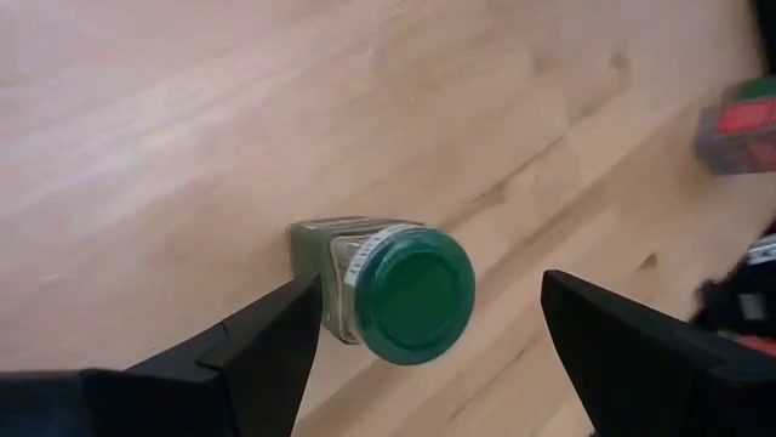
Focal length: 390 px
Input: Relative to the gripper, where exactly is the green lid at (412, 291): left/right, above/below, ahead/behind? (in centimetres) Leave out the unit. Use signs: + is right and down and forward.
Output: (-0.3, 0.6, 1.1)
